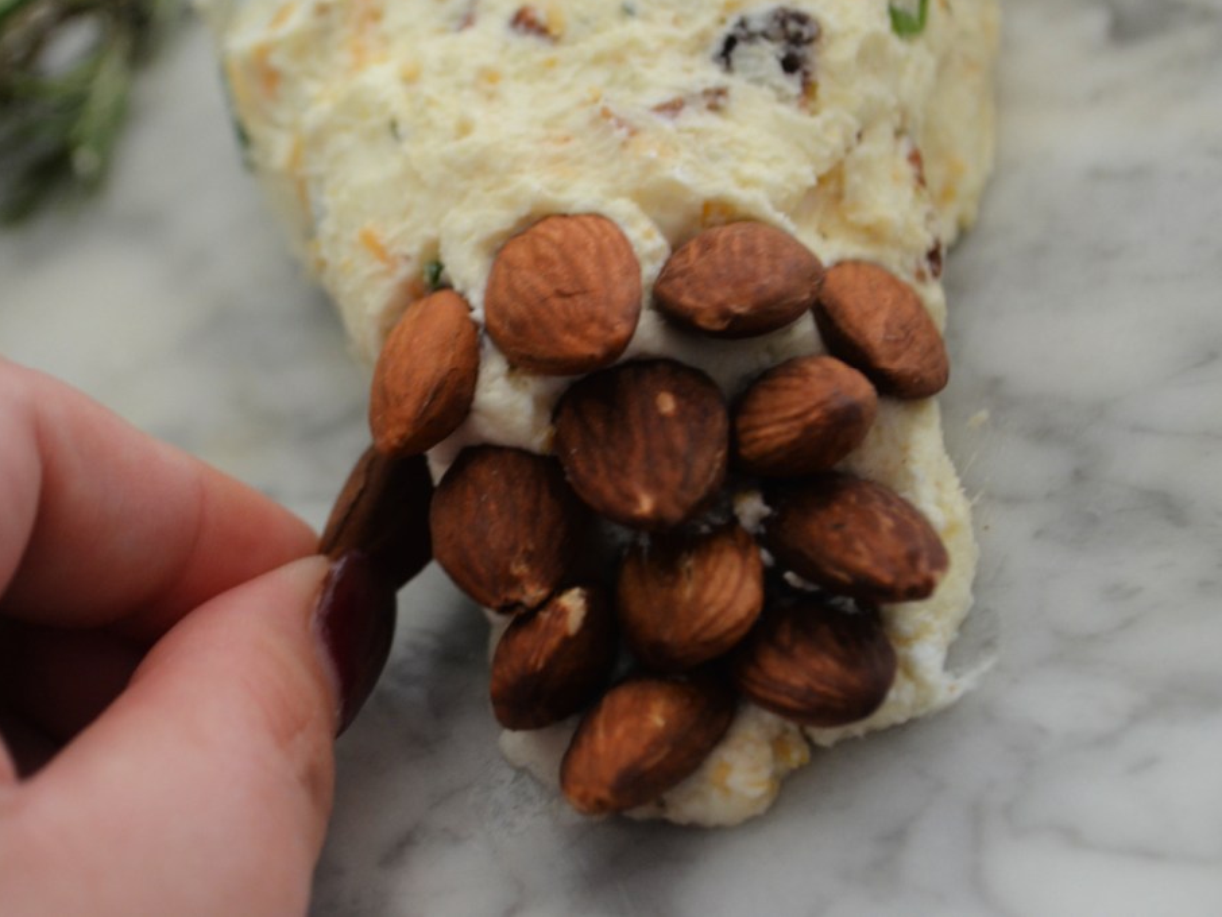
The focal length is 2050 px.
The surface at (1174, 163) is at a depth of 29 cm.
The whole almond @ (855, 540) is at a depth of 23 cm.
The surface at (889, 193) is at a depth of 26 cm.
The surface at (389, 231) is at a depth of 26 cm.
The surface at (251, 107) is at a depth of 29 cm.
